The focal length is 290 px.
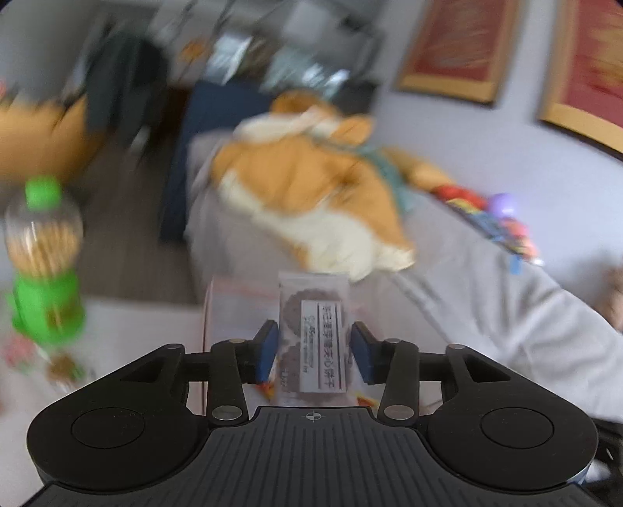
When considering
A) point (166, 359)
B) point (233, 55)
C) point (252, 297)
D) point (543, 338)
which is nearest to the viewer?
point (166, 359)

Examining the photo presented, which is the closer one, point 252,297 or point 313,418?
point 313,418

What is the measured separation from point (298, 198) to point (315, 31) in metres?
2.604

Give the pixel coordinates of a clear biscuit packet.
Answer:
(314, 332)

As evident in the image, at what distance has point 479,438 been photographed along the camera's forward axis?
4.6 cm

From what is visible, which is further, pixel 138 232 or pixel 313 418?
pixel 138 232

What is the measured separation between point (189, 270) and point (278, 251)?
0.757m

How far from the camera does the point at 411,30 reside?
1.326m

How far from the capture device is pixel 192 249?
112.3 centimetres

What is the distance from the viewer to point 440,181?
102.4cm

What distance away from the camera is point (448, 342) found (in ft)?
2.177

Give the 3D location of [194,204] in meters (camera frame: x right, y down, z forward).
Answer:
(-0.492, -0.222, 1.137)

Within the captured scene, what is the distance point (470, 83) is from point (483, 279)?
932 millimetres

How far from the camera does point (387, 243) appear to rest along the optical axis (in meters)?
0.866

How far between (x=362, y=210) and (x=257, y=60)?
105.8cm

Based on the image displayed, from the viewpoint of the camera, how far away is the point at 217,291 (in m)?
0.299

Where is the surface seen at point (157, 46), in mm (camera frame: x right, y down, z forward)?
(-656, -894, 856)

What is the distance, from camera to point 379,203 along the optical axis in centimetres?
86.1
